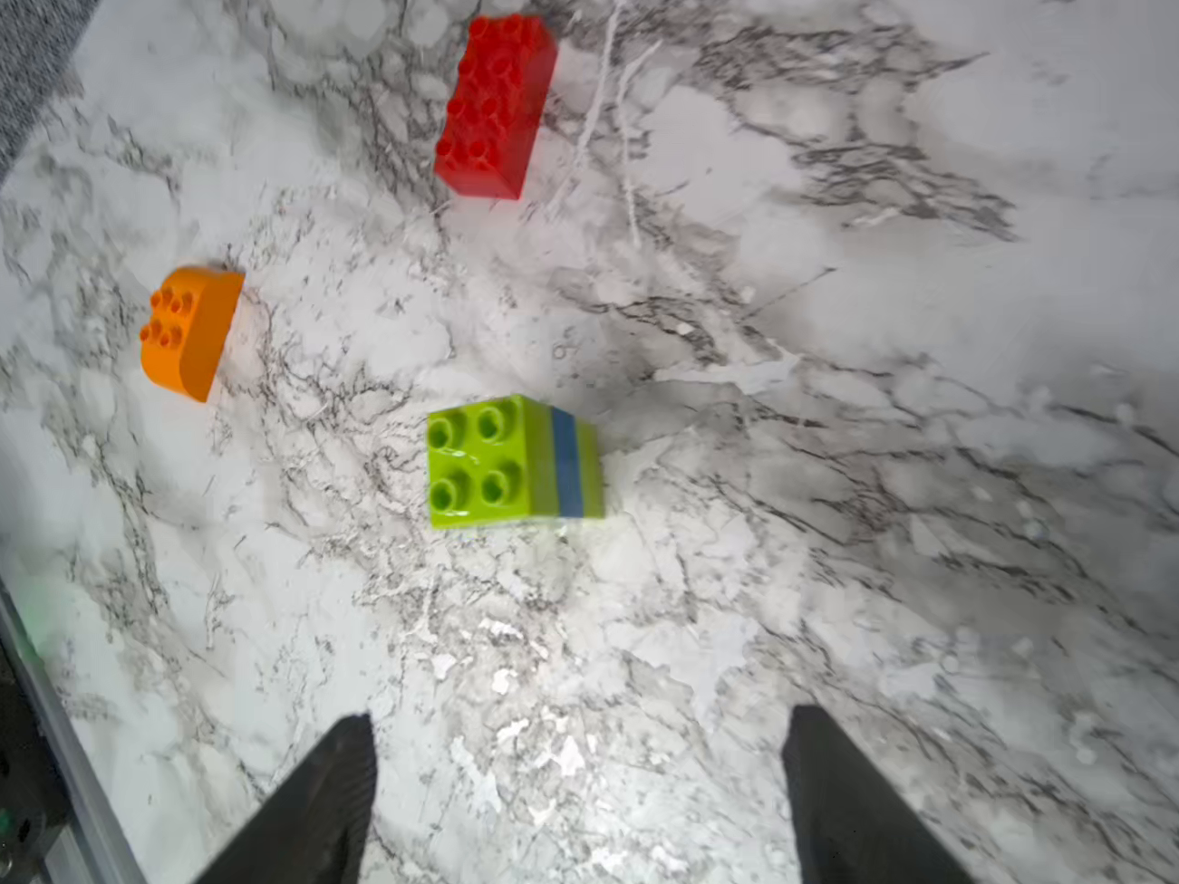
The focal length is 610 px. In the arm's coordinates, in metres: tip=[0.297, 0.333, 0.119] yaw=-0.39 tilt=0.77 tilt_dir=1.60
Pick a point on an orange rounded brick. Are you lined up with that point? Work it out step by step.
Orange rounded brick: pixel (190, 330)
Spot straight below the gripper: (705, 656)
Offset right in the picture ~ -0.239 m
Offset up in the picture ~ 0.128 m
Picture right, in the arm's axes = (cos(yaw), sin(yaw)) = (cos(-0.39), sin(-0.39)) = (0.925, -0.380)
Picture up, in the arm's axes = (-sin(yaw), cos(yaw)) = (0.380, 0.925)
Move = offset right * picture right + offset up * picture up = -0.239 * (0.925, -0.380) + 0.128 * (0.380, 0.925) = (-0.172, 0.209) m
Target = tip + move = (0.297, 0.333) + (-0.172, 0.209) = (0.125, 0.542) m
Distance to move = sqrt((-0.172)**2 + 0.209**2) = 0.271 m
Lined up (within 0.02 m)? 0.271 >= 0.02, so no
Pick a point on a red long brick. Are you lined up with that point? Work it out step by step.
Red long brick: pixel (496, 105)
Spot straight below the gripper: (705, 656)
Offset right in the picture ~ -0.068 m
Offset up in the picture ~ 0.188 m
Picture right, in the arm's axes = (cos(yaw), sin(yaw)) = (cos(-0.39), sin(-0.39)) = (0.925, -0.380)
Picture up, in the arm's axes = (-sin(yaw), cos(yaw)) = (0.380, 0.925)
Move = offset right * picture right + offset up * picture up = -0.068 * (0.925, -0.380) + 0.188 * (0.380, 0.925) = (0.009, 0.200) m
Target = tip + move = (0.297, 0.333) + (0.009, 0.200) = (0.306, 0.533) m
Distance to move = sqrt(0.009**2 + 0.200**2) = 0.200 m
Lined up (within 0.02 m)? 0.200 >= 0.02, so no
